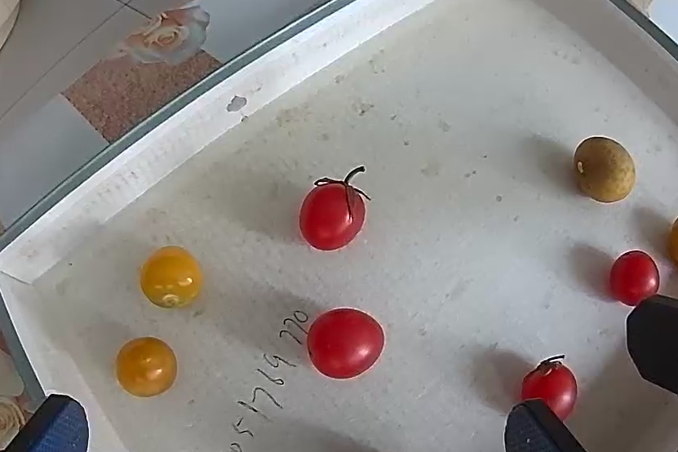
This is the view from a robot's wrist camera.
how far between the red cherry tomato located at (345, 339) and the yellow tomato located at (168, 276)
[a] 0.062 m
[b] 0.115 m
[a]
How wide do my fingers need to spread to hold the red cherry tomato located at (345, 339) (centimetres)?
2.4 cm.
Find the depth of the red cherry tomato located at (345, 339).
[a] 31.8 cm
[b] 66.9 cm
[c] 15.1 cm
[c]
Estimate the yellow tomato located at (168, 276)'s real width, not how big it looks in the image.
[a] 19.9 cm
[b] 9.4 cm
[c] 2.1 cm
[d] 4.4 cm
[c]
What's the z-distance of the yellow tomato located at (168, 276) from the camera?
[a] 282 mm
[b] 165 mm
[b]
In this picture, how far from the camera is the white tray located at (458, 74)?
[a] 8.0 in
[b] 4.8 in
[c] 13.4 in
[a]
